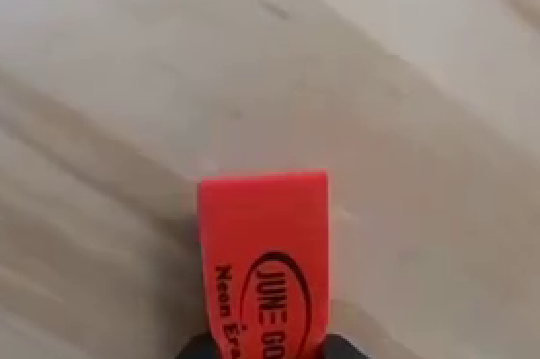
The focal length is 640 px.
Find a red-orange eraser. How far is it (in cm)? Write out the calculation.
Pixel: (264, 301)
Endpoints: (207, 309), (328, 309)
Apparent size = 328 - 207 = 121 px
Actual size ~ 1.9 cm
Distance = focal length * actual size / apparent size = 640 * 1.9 / 121 = 10.0 cm
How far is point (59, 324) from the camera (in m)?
0.111
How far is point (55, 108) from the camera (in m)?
0.100
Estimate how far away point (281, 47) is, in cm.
9.8
